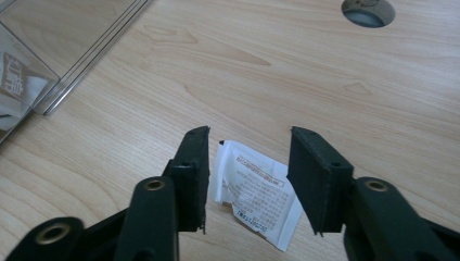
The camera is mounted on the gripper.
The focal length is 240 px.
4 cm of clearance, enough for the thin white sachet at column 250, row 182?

no

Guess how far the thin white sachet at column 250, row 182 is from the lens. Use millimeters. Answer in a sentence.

From the lens, the thin white sachet at column 250, row 182 is about 151 mm away.

